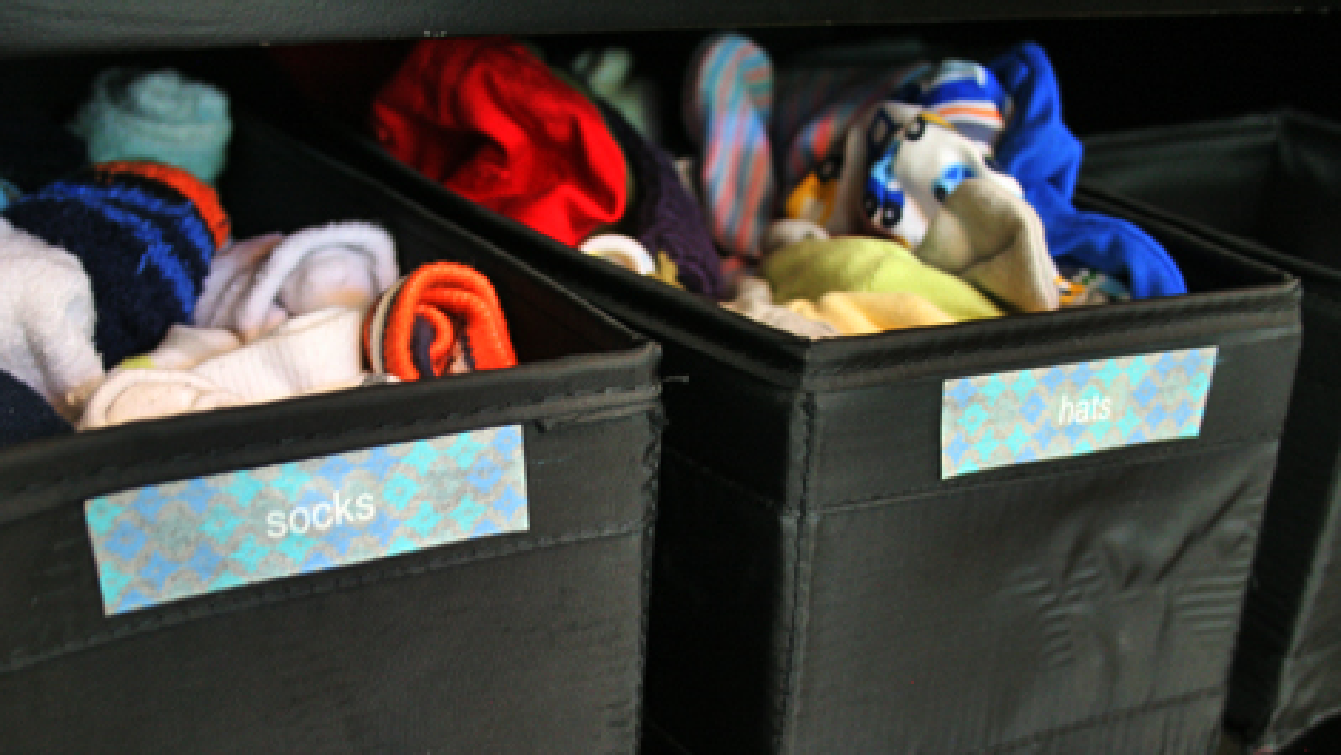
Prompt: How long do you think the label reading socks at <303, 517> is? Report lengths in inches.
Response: Best guess, 3.7 inches.

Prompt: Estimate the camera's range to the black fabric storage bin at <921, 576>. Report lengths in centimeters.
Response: Around 42.9 centimeters.

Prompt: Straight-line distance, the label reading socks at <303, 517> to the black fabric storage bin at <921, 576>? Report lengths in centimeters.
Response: Around 15.9 centimeters, point to point.

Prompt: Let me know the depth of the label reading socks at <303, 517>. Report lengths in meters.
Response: 0.372 meters from the camera.

